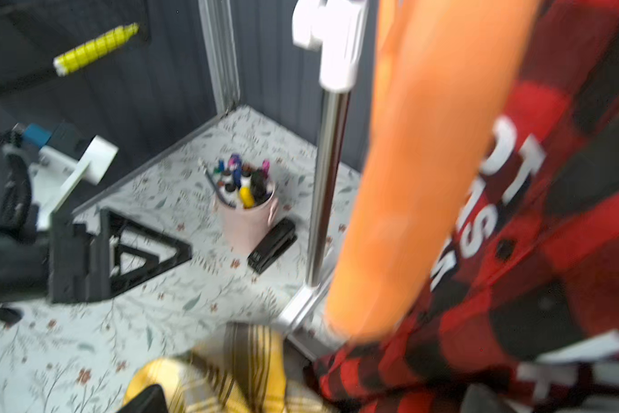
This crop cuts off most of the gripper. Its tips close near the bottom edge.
- gripper centering move for the red-and-black check shirt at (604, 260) (inches; positive means right and up): +4.3, +1.0
- distance from camera to the red-and-black check shirt (inches): 4.6
